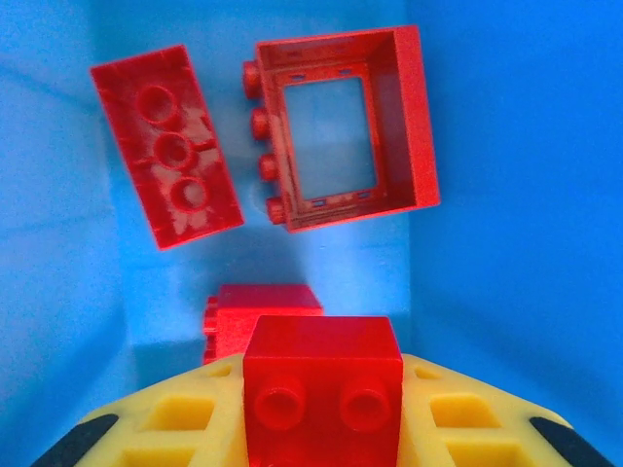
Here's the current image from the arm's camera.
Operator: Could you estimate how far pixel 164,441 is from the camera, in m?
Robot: It's about 0.057 m away.
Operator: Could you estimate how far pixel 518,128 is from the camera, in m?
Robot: It's about 0.105 m away.
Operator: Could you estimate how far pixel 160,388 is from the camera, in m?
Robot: It's about 0.072 m away.
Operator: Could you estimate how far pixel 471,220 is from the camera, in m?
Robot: It's about 0.129 m away.
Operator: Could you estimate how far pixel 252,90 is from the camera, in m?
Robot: It's about 0.137 m away.
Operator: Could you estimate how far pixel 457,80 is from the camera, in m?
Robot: It's about 0.129 m away.
